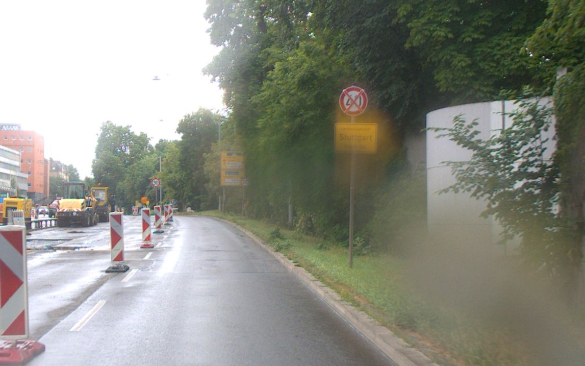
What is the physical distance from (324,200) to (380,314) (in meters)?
22.0

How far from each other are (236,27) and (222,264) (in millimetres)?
47672

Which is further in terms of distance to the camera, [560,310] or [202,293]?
[202,293]

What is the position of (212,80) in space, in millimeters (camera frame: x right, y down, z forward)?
(-6431, -7827, 65930)

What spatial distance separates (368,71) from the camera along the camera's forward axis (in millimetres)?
31427

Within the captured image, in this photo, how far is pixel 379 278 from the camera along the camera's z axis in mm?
14128

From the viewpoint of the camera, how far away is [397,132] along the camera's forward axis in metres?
29.7

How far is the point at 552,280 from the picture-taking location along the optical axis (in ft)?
49.2

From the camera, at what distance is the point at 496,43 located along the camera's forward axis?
74.4ft

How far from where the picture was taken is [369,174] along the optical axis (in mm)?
30599

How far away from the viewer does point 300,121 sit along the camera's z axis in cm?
2962

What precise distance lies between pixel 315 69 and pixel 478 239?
1016 cm

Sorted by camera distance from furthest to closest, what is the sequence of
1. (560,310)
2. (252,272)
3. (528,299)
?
(252,272)
(528,299)
(560,310)

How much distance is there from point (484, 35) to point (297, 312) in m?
13.5

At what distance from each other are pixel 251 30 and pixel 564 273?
5752cm

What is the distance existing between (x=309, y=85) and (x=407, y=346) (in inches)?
855

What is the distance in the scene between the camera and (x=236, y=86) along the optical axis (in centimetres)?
6425

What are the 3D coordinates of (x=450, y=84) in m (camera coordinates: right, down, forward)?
(4.94, -2.95, 26.55)

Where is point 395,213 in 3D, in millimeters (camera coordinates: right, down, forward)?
(3091, 872, 25111)

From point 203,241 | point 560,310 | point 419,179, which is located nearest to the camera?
point 560,310

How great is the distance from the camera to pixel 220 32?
67656 millimetres

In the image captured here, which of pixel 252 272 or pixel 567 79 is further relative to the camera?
pixel 252 272

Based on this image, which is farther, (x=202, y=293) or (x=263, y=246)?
(x=263, y=246)
